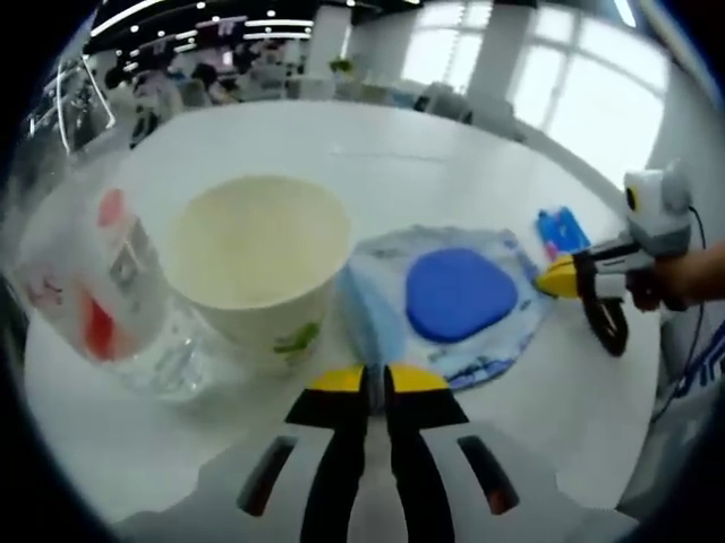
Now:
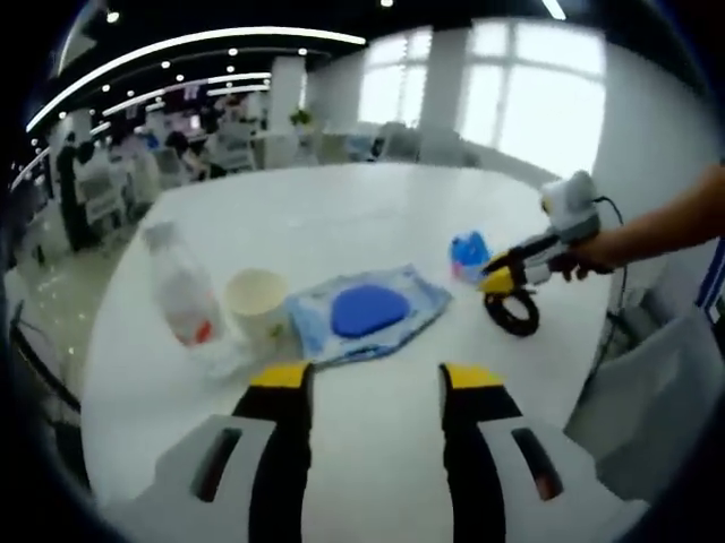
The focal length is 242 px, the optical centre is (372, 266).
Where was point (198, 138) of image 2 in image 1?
[230, 77]
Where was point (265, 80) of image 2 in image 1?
[307, 29]
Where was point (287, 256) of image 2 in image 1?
[325, 185]
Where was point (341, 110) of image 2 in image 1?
[385, 64]
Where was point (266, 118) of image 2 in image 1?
[304, 64]
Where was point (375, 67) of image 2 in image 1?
[427, 28]
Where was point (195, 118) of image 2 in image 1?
[228, 55]
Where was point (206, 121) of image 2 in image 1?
[240, 62]
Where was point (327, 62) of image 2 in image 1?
[376, 17]
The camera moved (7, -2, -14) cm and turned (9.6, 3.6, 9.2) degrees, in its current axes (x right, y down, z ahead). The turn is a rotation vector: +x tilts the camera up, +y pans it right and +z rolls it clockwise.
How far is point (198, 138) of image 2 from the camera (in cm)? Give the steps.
Same point in image 1: (230, 77)
Lens distortion: too large to triangulate
Depth ≈ 211.0 cm
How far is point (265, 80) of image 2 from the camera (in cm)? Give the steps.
Same point in image 1: (307, 29)
Lens distortion: too large to triangulate
Depth ≈ 393.1 cm
